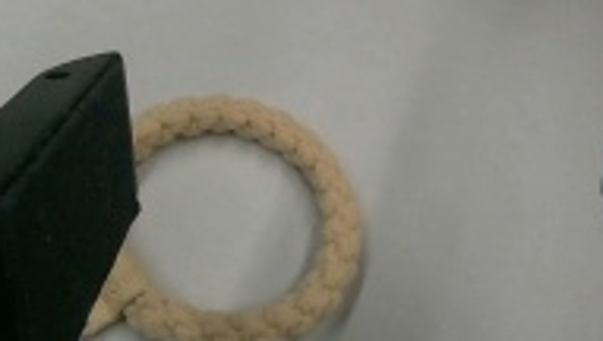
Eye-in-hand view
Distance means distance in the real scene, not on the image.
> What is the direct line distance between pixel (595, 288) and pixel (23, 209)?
0.124 m
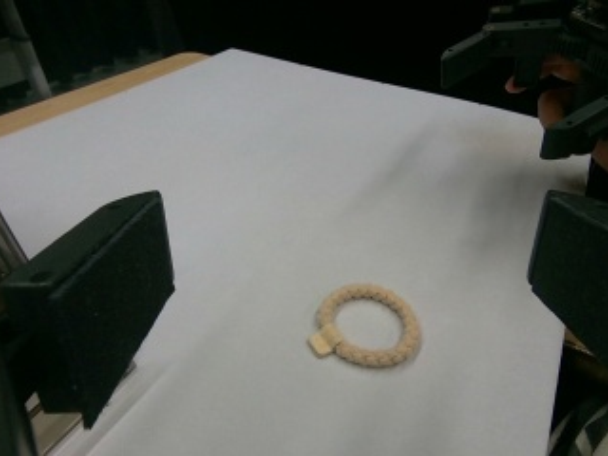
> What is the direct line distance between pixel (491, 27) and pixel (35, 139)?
0.416 m
